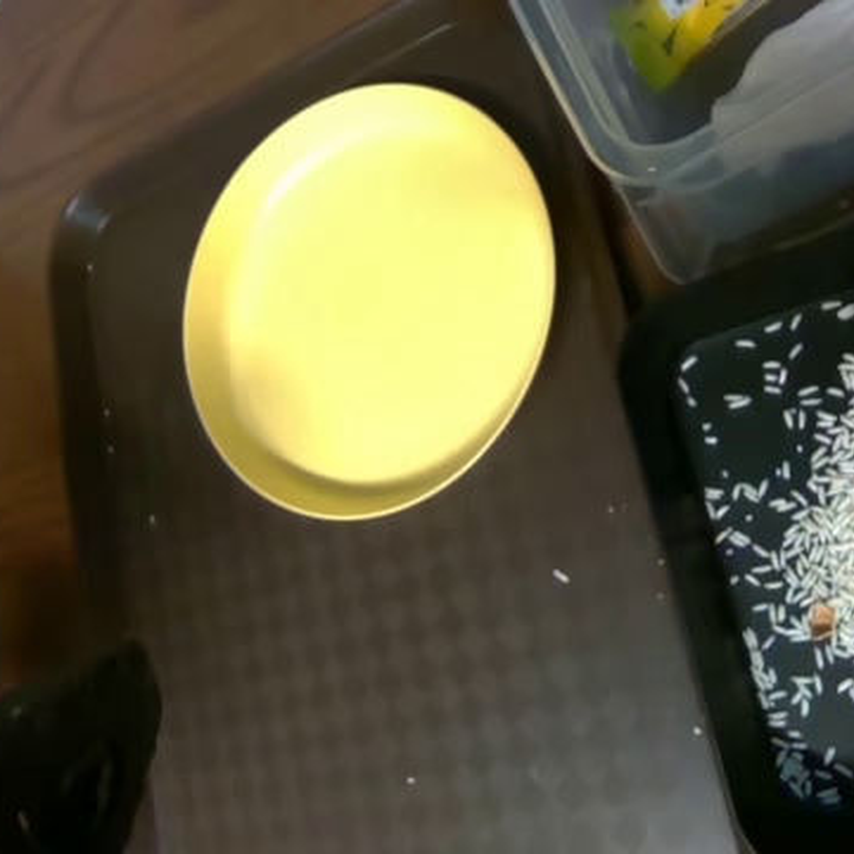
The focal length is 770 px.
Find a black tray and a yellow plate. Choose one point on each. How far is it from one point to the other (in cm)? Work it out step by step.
Black tray: pixel (727, 304), depth ≈ 27.5 cm
Yellow plate: pixel (373, 285), depth ≈ 33.6 cm
Gap across the image ≈ 13.9 cm
Depth gap = 33.6 − 27.5 = 6.1 cm
Straight-line distance = √(gap across the image² + depth gap²) = √(13.9² + 6.1²) = 15.2 cm
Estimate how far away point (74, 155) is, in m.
0.433
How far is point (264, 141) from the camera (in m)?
0.370
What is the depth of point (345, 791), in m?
0.322
